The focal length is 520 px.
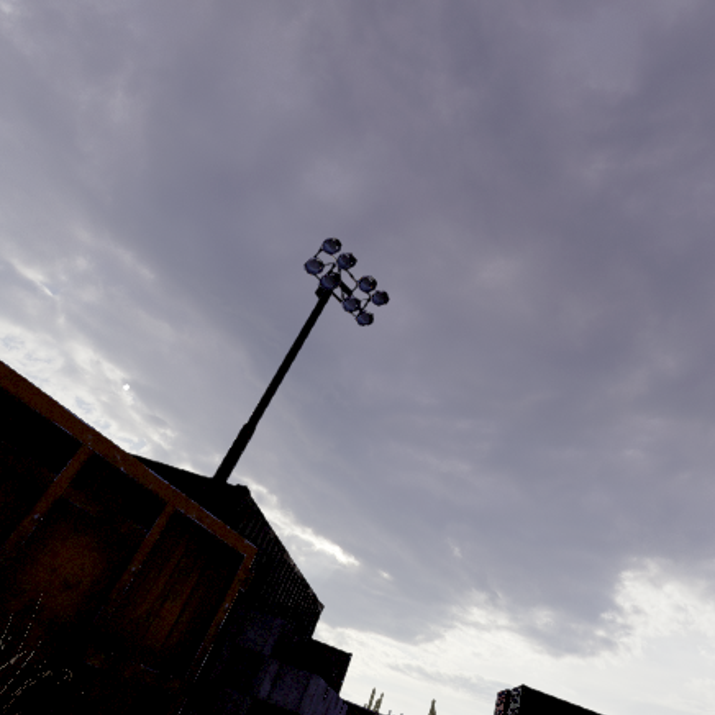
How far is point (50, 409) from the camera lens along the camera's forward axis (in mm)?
3436

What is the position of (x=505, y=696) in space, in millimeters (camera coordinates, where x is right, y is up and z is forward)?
(8256, -17981, 28856)

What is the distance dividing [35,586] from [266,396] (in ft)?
35.8

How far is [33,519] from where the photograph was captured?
3.40 m

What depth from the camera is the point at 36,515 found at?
341 cm

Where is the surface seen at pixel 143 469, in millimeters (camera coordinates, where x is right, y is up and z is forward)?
(-1432, -751, 3936)

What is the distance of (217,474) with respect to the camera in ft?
43.2

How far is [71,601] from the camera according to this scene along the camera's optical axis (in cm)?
365

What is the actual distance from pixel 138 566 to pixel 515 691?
2993 centimetres

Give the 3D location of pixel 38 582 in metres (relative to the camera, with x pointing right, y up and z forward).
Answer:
(-1.83, -1.30, 3.49)

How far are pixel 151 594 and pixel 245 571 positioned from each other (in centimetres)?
80

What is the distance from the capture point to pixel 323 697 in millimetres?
6855

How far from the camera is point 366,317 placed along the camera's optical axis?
16.6 meters

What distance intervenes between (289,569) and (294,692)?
9.53 feet

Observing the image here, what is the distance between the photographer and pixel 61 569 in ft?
11.8

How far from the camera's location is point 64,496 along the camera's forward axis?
3.54 metres
